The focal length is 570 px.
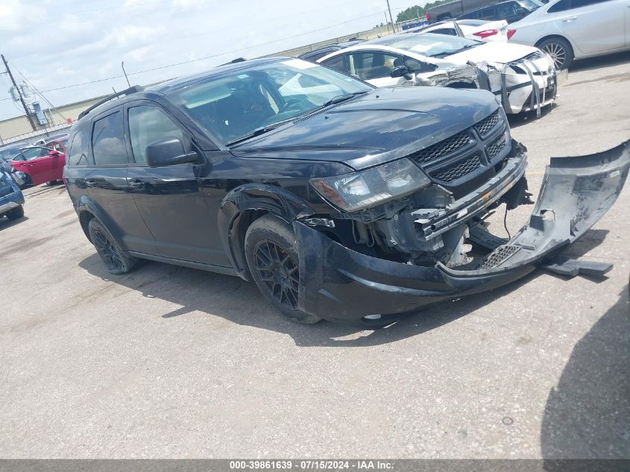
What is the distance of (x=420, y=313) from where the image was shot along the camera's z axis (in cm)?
386

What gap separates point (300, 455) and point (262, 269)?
159cm

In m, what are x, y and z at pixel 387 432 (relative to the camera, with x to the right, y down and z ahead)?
(0.37, 0.99, 2.88)

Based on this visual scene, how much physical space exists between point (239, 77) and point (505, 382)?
337cm

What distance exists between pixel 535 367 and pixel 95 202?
5044 mm

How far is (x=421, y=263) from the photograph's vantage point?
11.4 feet

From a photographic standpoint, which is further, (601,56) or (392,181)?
(601,56)

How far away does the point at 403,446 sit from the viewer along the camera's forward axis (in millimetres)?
2742

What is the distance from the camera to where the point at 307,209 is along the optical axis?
11.6ft

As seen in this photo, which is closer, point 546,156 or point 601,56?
point 546,156

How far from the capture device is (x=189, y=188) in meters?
4.55

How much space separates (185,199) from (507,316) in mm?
2640

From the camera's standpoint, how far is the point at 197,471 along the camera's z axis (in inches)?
118

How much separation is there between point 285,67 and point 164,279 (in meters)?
2.66

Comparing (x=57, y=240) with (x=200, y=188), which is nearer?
(x=200, y=188)

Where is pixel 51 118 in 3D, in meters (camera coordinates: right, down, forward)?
(-25.86, -11.57, 55.94)

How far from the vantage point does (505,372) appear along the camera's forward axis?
304 cm

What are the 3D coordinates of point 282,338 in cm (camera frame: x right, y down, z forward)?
(-24, 74, 411)

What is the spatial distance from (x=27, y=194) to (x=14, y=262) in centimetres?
1070

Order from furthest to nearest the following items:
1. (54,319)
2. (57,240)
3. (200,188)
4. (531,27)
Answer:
1. (531,27)
2. (57,240)
3. (54,319)
4. (200,188)

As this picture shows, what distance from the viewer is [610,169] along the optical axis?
385 cm

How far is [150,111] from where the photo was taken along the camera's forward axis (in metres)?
4.94

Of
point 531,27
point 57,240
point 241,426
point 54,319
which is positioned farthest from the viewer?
point 531,27
